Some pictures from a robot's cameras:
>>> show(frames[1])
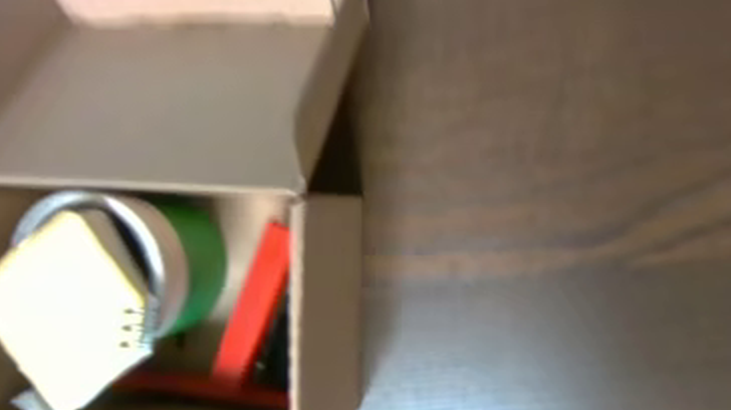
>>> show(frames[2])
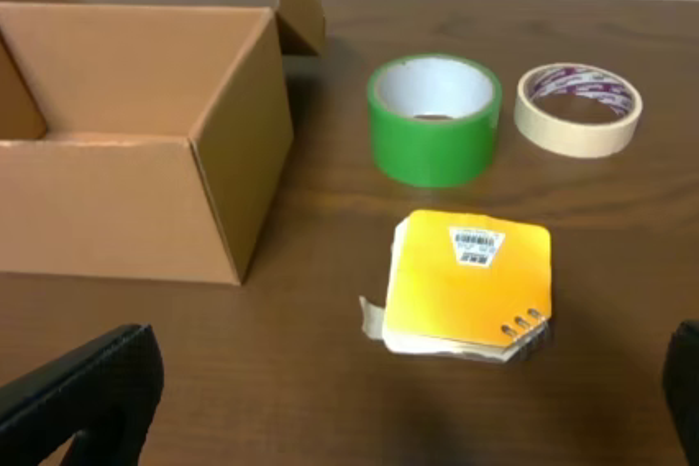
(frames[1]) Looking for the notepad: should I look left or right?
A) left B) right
A) left
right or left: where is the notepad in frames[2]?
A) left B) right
B) right
